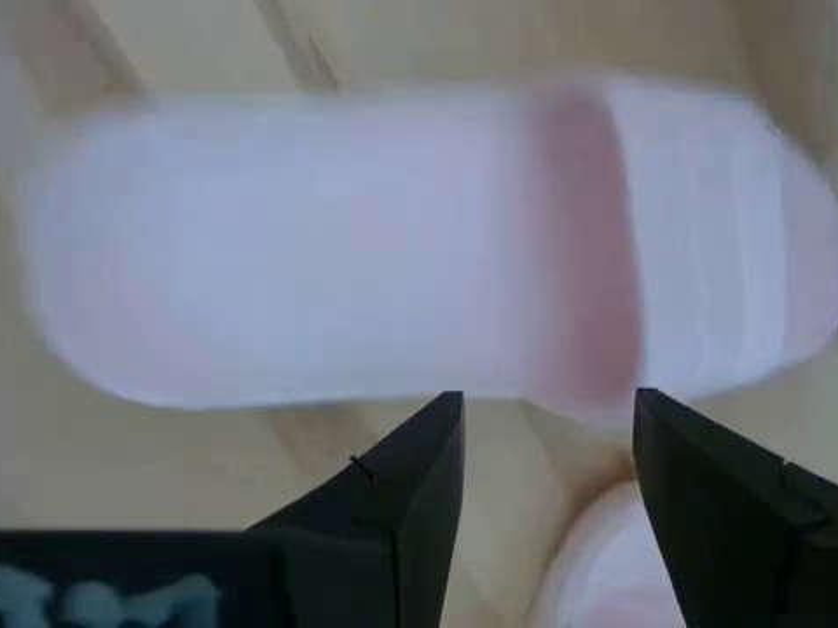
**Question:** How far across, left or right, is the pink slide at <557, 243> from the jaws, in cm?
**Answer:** Looks like 1.2 cm to the right.

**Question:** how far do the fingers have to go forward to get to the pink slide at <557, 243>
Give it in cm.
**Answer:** 9.6 cm more.

